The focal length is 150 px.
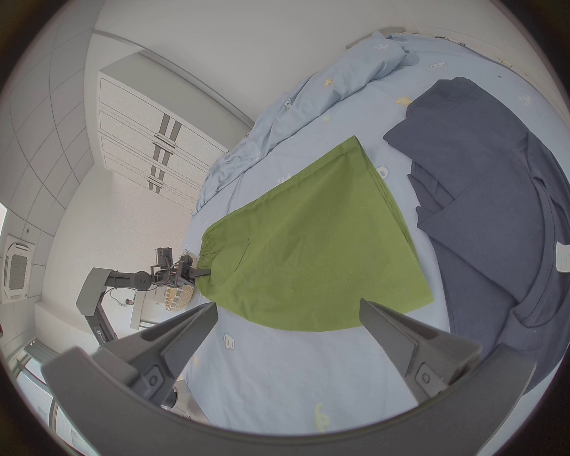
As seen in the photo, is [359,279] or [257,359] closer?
[359,279]

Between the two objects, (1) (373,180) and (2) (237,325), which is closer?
(1) (373,180)

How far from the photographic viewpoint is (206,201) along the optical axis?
1008mm

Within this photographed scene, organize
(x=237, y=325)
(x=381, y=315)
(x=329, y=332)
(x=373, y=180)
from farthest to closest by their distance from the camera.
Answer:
1. (x=237, y=325)
2. (x=373, y=180)
3. (x=329, y=332)
4. (x=381, y=315)

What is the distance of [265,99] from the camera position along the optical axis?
1.204 meters

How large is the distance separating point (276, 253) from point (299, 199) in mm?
109

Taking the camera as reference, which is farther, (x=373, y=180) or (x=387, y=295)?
(x=373, y=180)

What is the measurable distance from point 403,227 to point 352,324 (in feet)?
0.414

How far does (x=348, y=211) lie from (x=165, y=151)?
1.790 m

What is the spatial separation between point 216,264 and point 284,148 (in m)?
0.417

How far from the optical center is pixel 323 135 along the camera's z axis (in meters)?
0.353

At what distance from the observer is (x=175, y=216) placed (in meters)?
2.363

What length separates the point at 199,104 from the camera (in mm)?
1049

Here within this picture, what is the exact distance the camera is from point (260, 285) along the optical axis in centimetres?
23.7

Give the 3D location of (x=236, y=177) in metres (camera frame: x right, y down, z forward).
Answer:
(-0.233, -0.247, 0.714)

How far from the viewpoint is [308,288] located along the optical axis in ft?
0.639

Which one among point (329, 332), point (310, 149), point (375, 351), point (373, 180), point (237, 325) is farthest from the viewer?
point (310, 149)

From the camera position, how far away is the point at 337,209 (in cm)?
22.4

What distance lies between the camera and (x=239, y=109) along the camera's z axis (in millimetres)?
1303

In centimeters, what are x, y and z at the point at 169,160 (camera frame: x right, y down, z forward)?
(-122.5, -72.7, 131.9)

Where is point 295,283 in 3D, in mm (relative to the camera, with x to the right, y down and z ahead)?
(16, 77, 210)

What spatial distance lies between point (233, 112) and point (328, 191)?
1.689 meters

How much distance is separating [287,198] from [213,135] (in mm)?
1257
